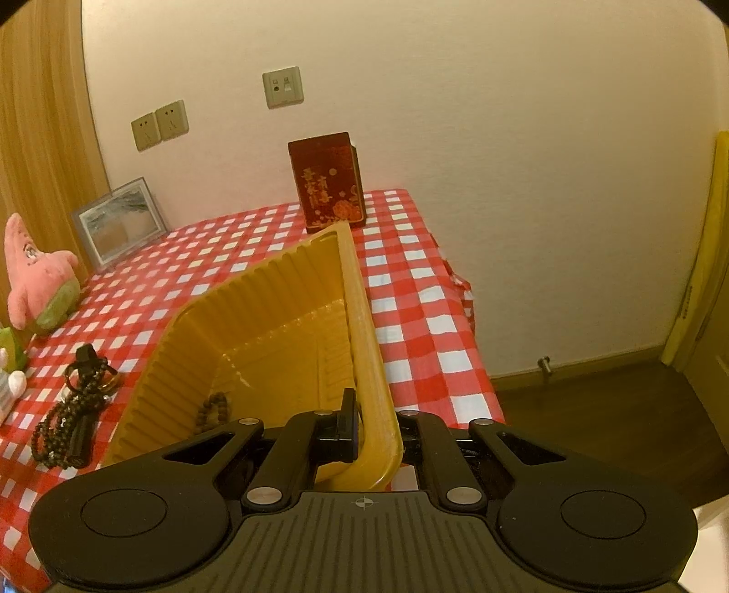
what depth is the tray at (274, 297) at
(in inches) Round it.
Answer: 12 inches
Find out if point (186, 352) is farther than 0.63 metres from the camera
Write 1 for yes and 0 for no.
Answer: 0
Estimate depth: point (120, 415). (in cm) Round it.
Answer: 28 centimetres
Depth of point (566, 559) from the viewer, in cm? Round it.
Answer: 4 centimetres
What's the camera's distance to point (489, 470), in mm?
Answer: 72 millimetres
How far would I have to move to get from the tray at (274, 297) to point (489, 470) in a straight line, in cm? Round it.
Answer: 27 centimetres
